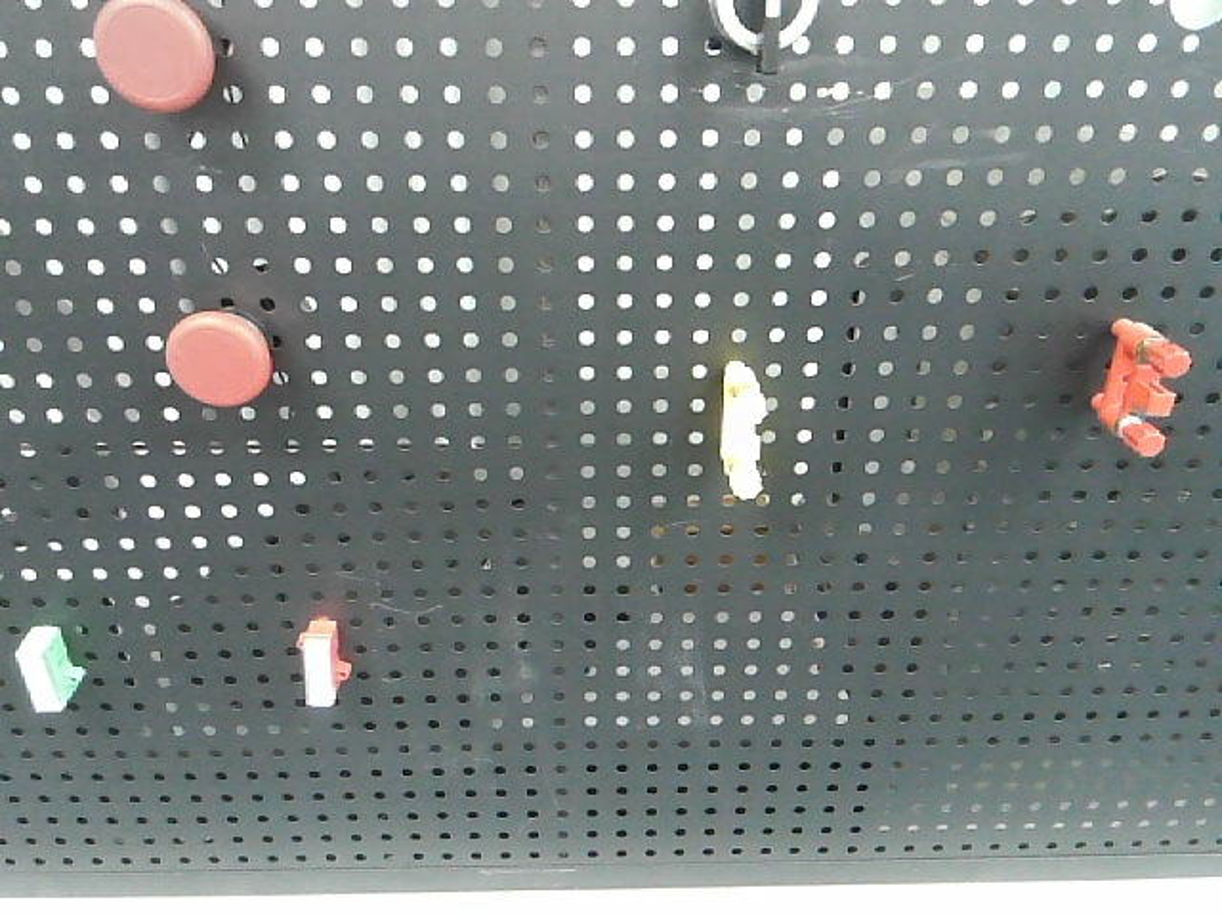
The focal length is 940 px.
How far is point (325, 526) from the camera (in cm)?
42.2
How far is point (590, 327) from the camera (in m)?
0.386
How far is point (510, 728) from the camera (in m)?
0.478
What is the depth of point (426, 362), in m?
0.388
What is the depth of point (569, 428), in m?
0.407
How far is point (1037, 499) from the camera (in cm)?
43.0
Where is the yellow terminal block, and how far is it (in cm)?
(741, 444), 36.7 cm
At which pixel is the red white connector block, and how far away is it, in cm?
(325, 667), 43.8 cm
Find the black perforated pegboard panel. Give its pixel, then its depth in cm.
(440, 438), 40.5 cm
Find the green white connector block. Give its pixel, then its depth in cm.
(50, 673), 43.1 cm
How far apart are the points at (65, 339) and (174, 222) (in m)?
0.070
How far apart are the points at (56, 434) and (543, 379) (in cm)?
20.7
